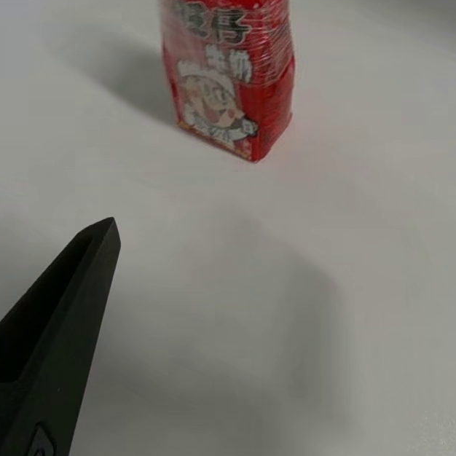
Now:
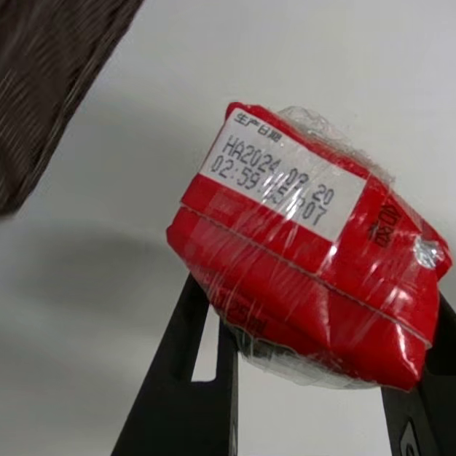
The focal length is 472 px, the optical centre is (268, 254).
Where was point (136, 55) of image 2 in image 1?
out of view
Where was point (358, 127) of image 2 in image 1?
out of view
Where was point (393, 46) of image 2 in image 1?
out of view
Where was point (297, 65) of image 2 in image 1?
out of view
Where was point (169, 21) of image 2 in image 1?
out of view
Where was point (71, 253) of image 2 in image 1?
out of view
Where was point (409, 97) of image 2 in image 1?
out of view
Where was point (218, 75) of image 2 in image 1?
out of view
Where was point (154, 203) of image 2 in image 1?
out of view
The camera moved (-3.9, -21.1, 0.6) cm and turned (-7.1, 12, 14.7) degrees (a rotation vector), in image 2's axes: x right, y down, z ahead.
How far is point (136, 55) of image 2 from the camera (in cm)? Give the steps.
Same point in image 1: out of view, so can't triangulate
Depth by eye: about 27.8 cm
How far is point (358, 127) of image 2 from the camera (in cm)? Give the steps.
Same point in image 1: out of view, so can't triangulate
Depth by eye: about 27.2 cm
